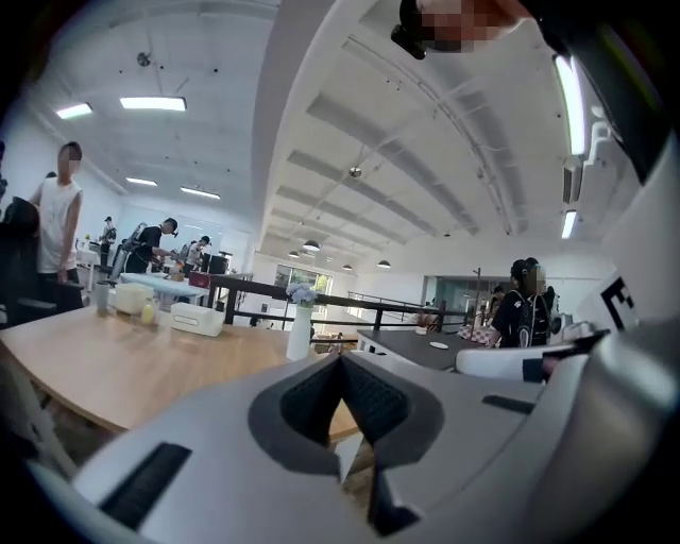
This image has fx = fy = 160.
Prompt: Can you estimate how far the vase at 298,332 is from pixel 411,256? (in m) Answer in a sentence.
Response: In the real scene, pixel 411,256 and the vase at 298,332 are separated by 6.28 m, point to point.

Prompt: Say which is more distant from the camera: the vase at 298,332 or pixel 345,193. Answer in a sentence.
Response: From the camera's viewpoint, the farther of the vase at 298,332 and pixel 345,193 is pixel 345,193.

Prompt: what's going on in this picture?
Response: a wide fisheye view from a gripper shows a bright white room with tables, a railing, ceiling lights and several people standing around, some of them working at tables.

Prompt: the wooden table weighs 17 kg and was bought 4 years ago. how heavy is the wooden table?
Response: 17 kg

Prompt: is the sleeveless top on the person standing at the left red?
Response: no, the sleeveless top on that person is white.

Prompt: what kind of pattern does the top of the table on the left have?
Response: light wood grain

